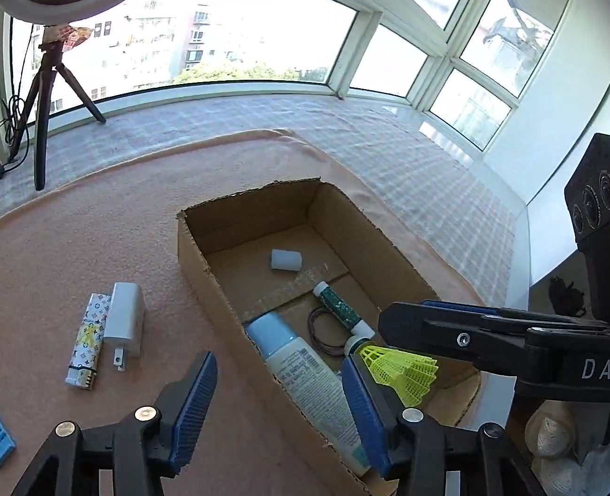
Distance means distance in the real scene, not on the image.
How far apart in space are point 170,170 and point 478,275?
1.696 feet

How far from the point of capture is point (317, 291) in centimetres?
26.9

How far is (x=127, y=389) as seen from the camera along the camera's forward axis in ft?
0.540

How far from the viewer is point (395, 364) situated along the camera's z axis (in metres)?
0.190

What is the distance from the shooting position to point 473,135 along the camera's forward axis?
1.258 m

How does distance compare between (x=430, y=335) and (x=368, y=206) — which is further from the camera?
(x=368, y=206)

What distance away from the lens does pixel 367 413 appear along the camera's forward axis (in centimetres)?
7.8

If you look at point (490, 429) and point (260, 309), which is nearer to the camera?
point (490, 429)

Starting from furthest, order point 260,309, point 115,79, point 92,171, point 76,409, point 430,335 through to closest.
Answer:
point 115,79, point 92,171, point 260,309, point 76,409, point 430,335

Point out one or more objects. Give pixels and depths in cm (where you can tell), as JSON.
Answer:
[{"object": "white charger", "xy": [123, 322], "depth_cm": 16.6}, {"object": "patterned lighter", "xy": [88, 341], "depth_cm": 16.6}, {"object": "open cardboard box", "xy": [203, 261], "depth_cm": 18.7}, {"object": "yellow shuttlecock", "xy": [402, 369], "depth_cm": 18.3}, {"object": "tripod", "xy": [43, 116]}]

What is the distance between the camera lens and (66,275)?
0.199 m

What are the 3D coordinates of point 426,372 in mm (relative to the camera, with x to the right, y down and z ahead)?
(90, 87, 182)

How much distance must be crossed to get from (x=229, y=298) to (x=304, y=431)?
0.133 meters

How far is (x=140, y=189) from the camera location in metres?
0.299

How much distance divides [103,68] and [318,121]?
47.1 cm

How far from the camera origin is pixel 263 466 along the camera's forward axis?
163 mm

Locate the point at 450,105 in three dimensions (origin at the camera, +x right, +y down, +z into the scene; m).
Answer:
(0.780, -0.775, 1.269)

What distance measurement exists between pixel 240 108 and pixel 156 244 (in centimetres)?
40.8
